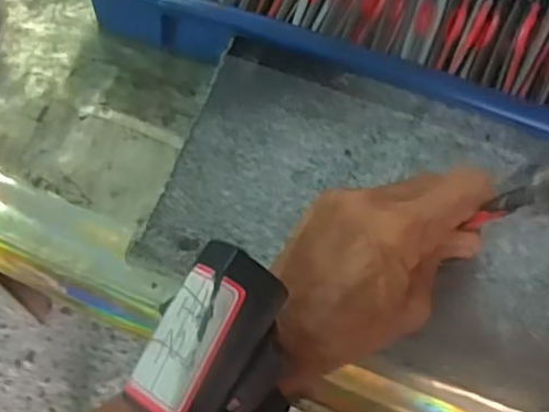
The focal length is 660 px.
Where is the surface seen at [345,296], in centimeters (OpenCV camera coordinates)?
(2.7, 3.6, 28.4)

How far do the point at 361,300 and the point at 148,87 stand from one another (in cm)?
22.7

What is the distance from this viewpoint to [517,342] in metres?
0.367

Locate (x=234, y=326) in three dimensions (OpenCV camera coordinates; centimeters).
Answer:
(-1.6, 4.5, 25.2)

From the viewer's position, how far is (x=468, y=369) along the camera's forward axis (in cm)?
36.1

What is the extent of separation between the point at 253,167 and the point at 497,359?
0.154 m

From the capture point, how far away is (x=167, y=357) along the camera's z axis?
0.245 meters

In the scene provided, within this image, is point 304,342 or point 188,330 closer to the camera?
point 188,330

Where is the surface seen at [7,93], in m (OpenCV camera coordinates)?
(-0.176, -0.074, 0.412)

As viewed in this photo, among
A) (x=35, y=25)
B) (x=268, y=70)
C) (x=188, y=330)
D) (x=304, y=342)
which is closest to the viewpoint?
(x=188, y=330)

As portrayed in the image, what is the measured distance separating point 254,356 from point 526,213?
0.200 meters

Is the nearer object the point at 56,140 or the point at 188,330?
the point at 188,330

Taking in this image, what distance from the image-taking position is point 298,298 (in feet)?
0.933

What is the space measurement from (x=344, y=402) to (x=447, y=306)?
0.110 m

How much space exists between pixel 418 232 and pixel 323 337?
0.058 m

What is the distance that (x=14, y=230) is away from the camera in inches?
15.93

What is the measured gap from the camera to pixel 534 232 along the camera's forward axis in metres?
0.387

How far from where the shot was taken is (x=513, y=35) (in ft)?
1.496

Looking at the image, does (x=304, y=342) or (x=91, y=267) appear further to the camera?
(x=91, y=267)

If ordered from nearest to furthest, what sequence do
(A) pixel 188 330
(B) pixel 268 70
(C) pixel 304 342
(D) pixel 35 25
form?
1. (A) pixel 188 330
2. (C) pixel 304 342
3. (B) pixel 268 70
4. (D) pixel 35 25

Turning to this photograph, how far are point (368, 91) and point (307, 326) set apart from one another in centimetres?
16.6

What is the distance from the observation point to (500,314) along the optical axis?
370 millimetres

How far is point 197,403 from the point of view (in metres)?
0.242
